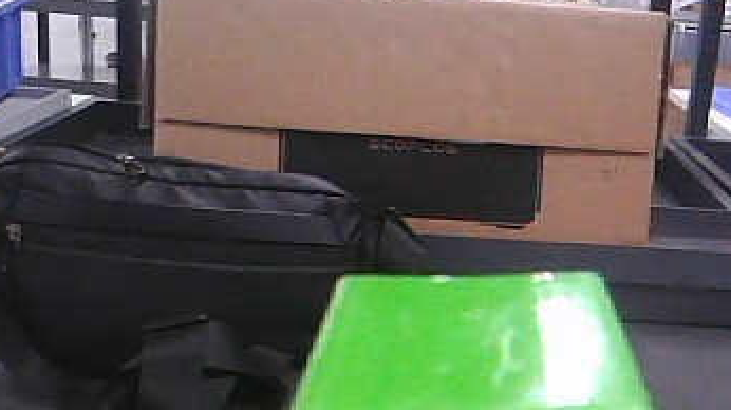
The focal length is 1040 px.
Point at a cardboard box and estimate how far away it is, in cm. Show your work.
Pixel: (501, 119)
Edges: (157, 90), (656, 131)
Apparent size = sqrt((656 - 157)^2 + (131 - 90)^2) = 501 px
Actual size ≈ 44.7 cm
Depth = focal length * actual size / apparent size = 1040 * 44.7 / 501 = 92.8 cm
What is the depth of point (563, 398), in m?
0.086
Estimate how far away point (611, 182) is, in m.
0.956
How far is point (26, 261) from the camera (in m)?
0.755
